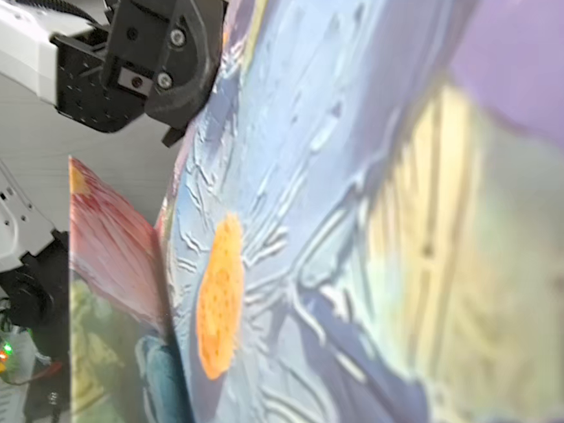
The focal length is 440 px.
In the real scene, point <194, 184> and point <30, 13> are separated by 10.4 inches, point to point.
By my estimate, point <32, 348> is 20.3 inches from the camera.
The direct distance between point <32, 348> and point <41, 398> works out to 2.4 inches.
Point <3, 395> lies at roughly 19.7 inches from the camera.
Point <29, 35> sits 12.9 inches from the camera.
